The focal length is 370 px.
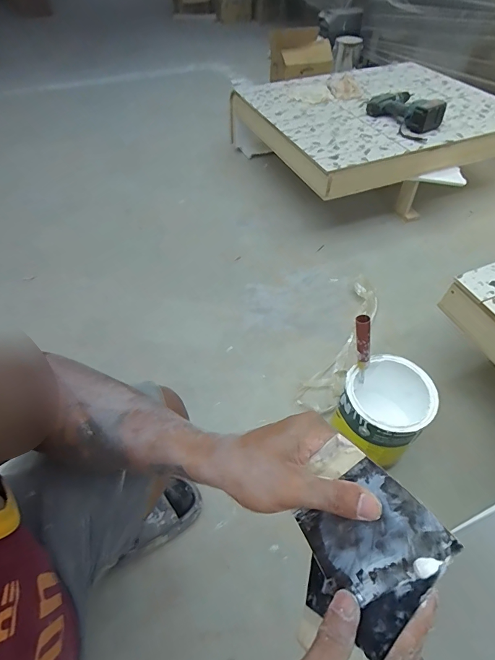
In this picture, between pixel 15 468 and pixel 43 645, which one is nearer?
pixel 43 645

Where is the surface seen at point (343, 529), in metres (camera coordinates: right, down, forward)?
(0.073, 0.151, 0.281)

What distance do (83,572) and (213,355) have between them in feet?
2.080

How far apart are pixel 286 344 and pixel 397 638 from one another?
825mm

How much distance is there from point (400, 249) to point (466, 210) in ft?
1.426

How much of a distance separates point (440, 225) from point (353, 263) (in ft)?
1.291

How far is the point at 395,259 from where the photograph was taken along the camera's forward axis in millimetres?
1281

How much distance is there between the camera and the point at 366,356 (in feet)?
2.273

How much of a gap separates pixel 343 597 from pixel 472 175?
181.1cm

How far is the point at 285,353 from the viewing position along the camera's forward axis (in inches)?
40.10

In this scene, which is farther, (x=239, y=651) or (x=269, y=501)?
(x=239, y=651)

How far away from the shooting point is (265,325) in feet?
3.563

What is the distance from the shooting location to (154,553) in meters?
0.698

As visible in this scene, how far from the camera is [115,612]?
63.3 centimetres

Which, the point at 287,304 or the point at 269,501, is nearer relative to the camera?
the point at 269,501

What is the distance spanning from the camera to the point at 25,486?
1.349ft

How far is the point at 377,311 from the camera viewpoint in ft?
3.681

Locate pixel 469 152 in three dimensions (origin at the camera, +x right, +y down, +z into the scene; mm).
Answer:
(788, -628, 1305)

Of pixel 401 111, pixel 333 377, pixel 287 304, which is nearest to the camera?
pixel 333 377

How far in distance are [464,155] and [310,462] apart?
4.746 ft

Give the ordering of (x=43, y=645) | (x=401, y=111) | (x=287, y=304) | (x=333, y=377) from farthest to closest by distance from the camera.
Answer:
(x=401, y=111) → (x=287, y=304) → (x=333, y=377) → (x=43, y=645)

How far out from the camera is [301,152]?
121.3cm

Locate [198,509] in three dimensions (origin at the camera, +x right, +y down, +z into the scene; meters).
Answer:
(-0.097, 0.357, 0.735)
